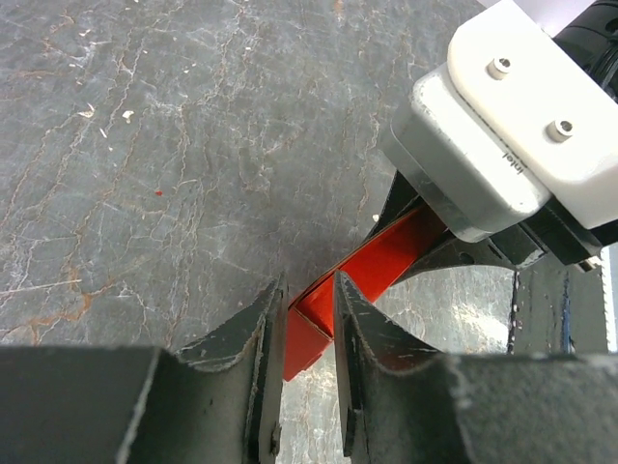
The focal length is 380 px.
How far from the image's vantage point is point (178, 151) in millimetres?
270

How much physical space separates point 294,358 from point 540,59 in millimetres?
166

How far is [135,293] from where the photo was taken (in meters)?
0.222

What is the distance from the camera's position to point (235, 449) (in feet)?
0.213

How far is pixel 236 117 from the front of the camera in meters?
0.302

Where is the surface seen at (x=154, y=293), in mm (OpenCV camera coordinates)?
(-96, 36, 226)

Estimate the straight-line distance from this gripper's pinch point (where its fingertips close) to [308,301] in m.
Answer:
0.024

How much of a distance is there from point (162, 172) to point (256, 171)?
0.220 ft

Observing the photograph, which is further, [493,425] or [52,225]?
[52,225]

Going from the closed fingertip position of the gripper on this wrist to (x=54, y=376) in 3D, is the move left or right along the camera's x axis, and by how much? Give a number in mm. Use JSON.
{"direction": "left", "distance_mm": 20}

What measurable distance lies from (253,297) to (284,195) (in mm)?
84

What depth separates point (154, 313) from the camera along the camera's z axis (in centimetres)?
22.2

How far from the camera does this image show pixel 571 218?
8.4 cm

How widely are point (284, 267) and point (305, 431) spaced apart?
0.344 ft

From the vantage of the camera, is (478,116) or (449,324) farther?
(449,324)

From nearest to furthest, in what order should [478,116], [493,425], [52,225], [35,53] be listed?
1. [493,425]
2. [478,116]
3. [52,225]
4. [35,53]

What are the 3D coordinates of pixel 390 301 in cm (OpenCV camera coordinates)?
(5.8, 5.2, 29.0)

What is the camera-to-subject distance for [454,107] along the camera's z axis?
0.086m

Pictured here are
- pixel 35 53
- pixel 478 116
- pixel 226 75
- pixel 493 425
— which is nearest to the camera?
pixel 493 425

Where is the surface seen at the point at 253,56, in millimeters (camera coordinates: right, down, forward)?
(-55, -157, 336)

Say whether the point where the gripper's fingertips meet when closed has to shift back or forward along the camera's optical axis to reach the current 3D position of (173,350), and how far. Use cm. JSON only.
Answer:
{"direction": "forward", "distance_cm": 6.9}

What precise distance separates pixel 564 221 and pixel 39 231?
9.88 inches

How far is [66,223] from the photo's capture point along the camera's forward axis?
222 millimetres

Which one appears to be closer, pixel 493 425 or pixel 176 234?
pixel 493 425

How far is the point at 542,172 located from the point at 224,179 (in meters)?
0.228

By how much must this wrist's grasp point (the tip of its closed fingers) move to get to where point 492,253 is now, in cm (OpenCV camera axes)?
(7.7, -1.1, 0.9)

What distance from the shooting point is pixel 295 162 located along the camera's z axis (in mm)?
307
